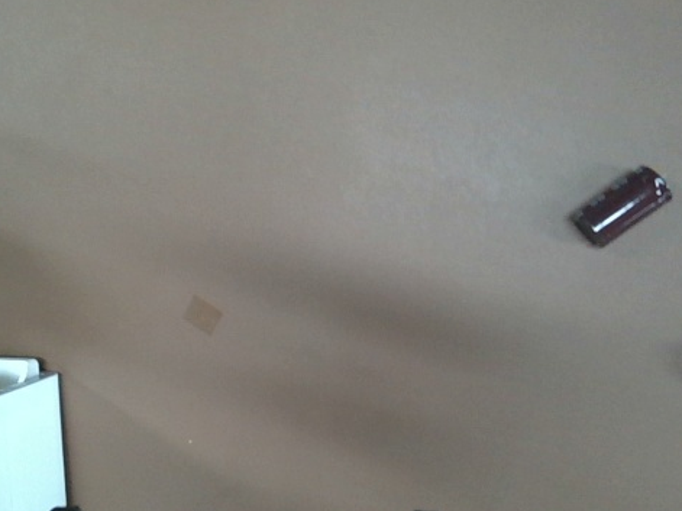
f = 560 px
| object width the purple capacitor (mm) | 29 |
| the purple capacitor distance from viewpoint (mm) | 358 |
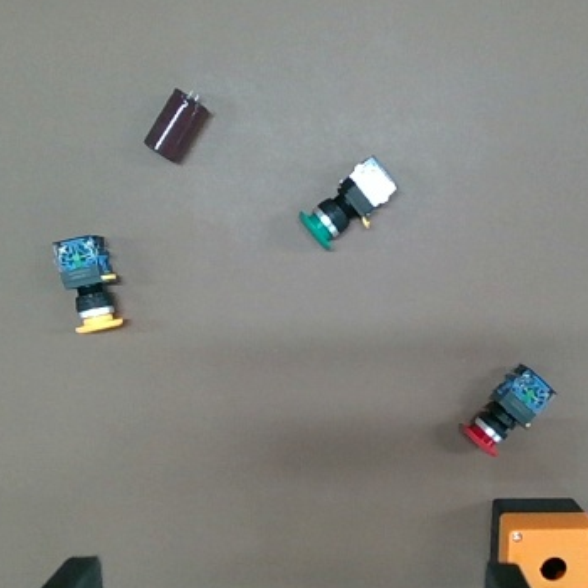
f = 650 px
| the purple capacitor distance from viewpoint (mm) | 513 |
